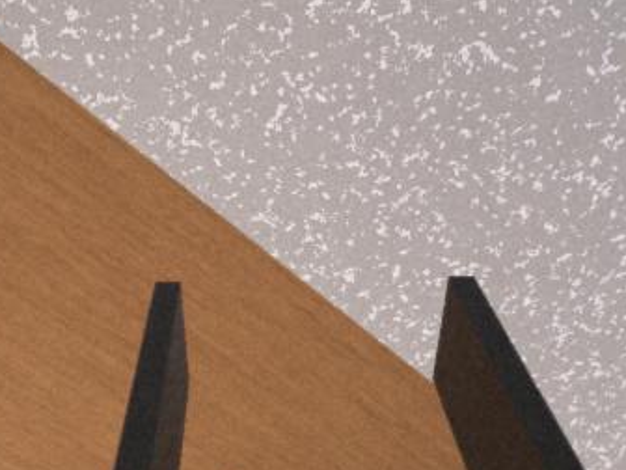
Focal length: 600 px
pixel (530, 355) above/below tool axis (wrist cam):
Down: 152mm.
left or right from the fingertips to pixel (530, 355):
Right.
